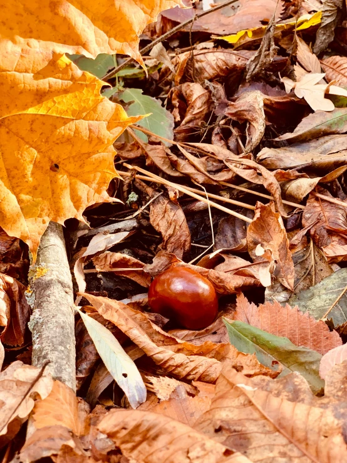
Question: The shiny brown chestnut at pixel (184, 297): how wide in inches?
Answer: 1.3

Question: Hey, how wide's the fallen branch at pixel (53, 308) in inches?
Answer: 0.7

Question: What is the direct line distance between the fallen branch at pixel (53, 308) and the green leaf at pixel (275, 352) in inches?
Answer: 3.9

